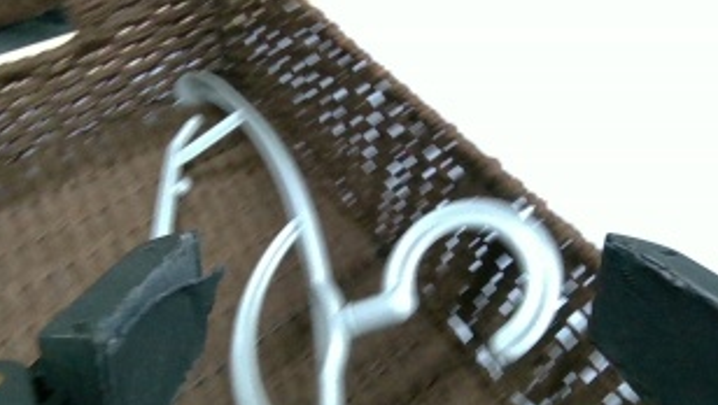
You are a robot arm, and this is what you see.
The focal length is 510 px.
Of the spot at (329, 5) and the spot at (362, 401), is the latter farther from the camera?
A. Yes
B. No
B
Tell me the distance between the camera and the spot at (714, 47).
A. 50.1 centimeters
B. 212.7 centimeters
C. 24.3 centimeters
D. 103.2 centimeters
A
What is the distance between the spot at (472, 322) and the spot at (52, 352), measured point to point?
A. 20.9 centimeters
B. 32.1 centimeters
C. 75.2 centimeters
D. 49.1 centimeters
A
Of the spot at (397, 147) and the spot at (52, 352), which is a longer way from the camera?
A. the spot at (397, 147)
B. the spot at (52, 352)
A
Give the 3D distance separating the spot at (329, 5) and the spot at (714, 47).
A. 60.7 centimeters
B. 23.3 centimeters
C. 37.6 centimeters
C
